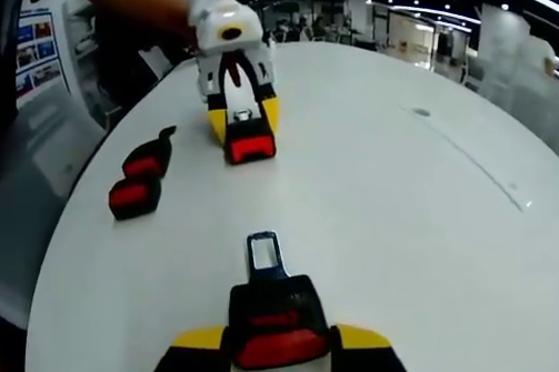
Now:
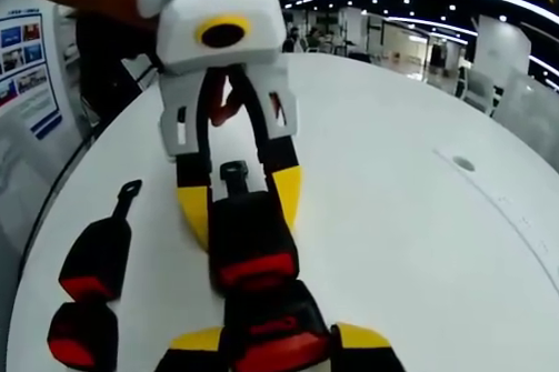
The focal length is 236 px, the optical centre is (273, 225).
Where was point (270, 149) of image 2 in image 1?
[260, 91]
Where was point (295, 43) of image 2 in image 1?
[300, 33]
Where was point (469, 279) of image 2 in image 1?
[403, 163]
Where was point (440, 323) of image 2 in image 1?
[374, 179]
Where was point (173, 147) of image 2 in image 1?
[206, 92]
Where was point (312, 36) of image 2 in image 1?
[318, 25]
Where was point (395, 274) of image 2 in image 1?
[341, 155]
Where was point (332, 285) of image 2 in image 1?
[299, 157]
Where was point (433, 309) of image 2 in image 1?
[369, 171]
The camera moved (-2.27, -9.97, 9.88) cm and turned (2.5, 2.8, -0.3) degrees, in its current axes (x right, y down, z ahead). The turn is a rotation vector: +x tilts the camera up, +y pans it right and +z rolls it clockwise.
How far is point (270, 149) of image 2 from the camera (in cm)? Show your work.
Same point in image 1: (260, 91)
Lens distortion: too large to triangulate
Depth by eye ≈ 15.1 cm
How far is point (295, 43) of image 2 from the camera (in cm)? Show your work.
Same point in image 1: (300, 33)
Lens distortion: too large to triangulate
Depth by eye ≈ 443.2 cm
